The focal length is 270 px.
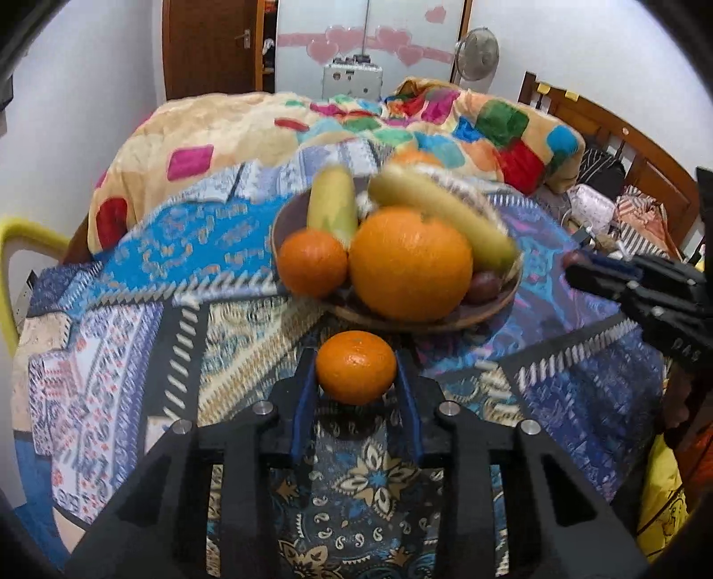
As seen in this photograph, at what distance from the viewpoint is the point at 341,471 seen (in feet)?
0.346

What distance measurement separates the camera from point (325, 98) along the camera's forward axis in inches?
54.08

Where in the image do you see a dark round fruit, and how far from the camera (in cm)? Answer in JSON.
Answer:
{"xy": [483, 286], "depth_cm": 15.5}

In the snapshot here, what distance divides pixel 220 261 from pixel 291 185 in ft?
0.781

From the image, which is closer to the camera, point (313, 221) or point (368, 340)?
point (368, 340)

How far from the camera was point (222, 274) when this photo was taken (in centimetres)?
18.4

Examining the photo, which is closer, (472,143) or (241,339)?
(241,339)

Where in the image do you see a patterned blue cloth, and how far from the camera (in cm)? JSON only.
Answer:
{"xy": [133, 321], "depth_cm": 14.8}

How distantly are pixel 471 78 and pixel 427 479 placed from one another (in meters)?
2.035

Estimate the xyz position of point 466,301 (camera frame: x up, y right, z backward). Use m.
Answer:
(-0.009, 0.068, -0.162)

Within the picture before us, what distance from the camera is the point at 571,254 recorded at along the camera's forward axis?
0.140 m

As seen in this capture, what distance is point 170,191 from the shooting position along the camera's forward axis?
38.0 centimetres

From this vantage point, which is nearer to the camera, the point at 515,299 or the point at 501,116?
the point at 515,299

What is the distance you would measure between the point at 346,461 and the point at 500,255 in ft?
0.482

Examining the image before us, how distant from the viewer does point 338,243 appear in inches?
5.45

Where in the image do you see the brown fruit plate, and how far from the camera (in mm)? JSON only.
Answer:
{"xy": [445, 322], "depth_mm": 142}

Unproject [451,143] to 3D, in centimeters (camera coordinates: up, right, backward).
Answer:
(33.5, 21.8, -54.7)

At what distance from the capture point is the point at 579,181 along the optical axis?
74.5 centimetres

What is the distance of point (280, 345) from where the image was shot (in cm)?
15.1

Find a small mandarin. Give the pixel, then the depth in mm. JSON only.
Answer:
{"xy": [355, 367], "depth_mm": 100}

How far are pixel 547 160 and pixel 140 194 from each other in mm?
903
